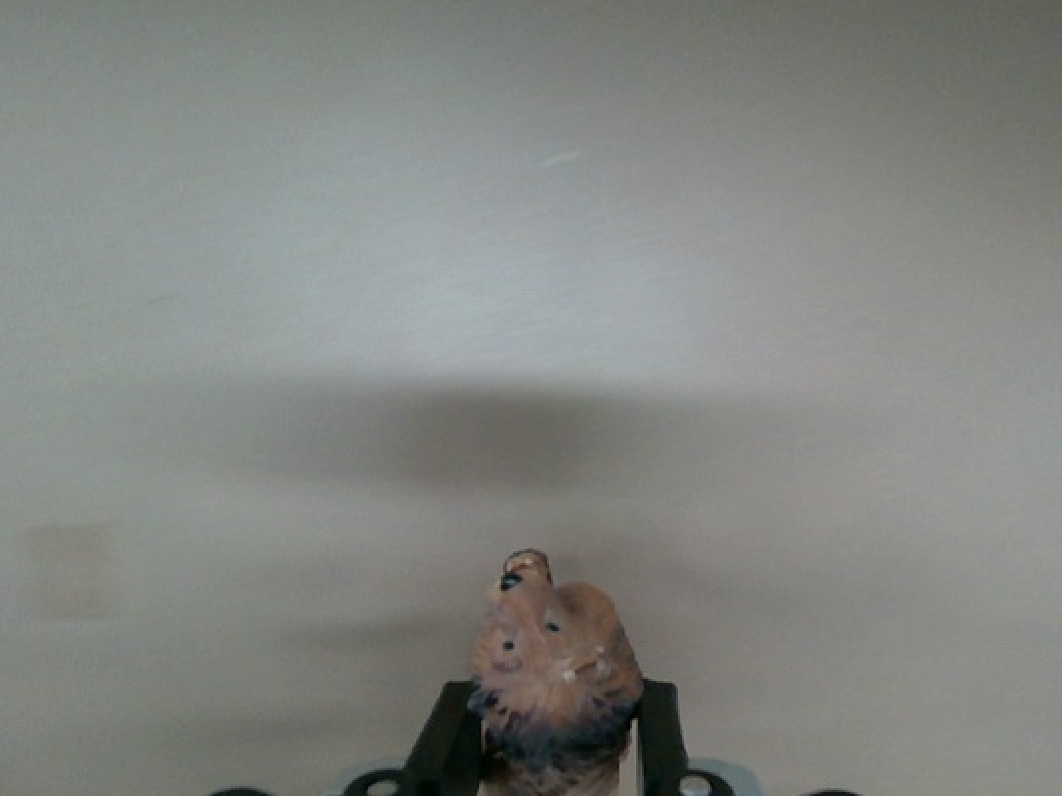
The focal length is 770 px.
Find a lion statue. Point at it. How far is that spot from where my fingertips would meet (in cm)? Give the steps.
Where the fingertips would meet: pixel (556, 727), depth ≈ 16.4 cm
Lion statue: pixel (553, 673), depth ≈ 13.6 cm
Forward = object depth - fingertip depth = 13.6 - 16.4 = -2.8 cm
Right of the fingertips ≈ 0.1 cm
Down from the fingertips ≈ -2.0 cm
Distance = sqrt(forward^2 + right^2 + down^2) = sqrt((-2.8)^2 + 0.1^2 + (-2.0)^2) = 3.4 cm
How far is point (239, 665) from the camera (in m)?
0.240
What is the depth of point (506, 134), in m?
0.231
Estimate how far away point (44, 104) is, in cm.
21.8
